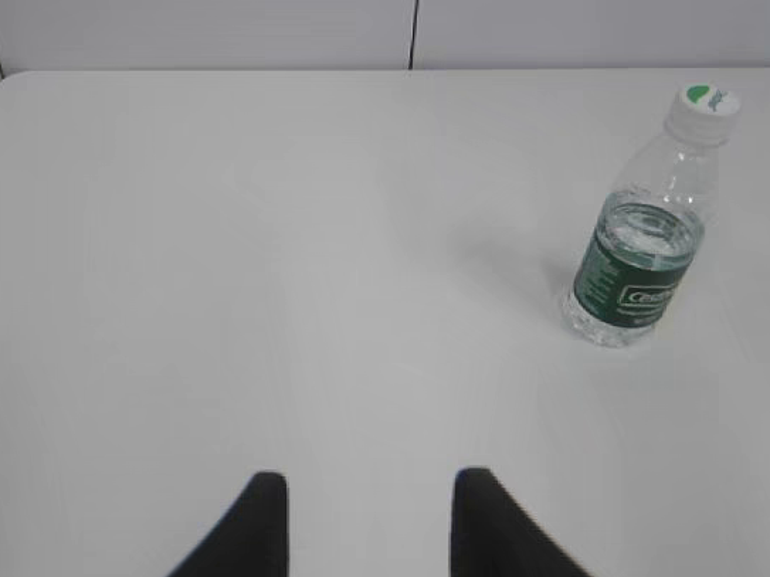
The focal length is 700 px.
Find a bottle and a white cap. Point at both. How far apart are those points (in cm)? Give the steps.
Bottle: at (660, 204), depth ≈ 40.4 cm
White cap: at (704, 112), depth ≈ 37.0 cm
Difference in the image plane ≈ 4.4 cm
Depth difference = 40.4 - 37.0 = 3.4 cm
Total distance = sqrt(difference in the image plane^2 + depth difference^2) = sqrt(4.4^2 + 3.4^2) = 5.6 cm
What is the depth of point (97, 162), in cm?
61.7
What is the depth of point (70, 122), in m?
0.658
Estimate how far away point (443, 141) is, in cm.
63.2
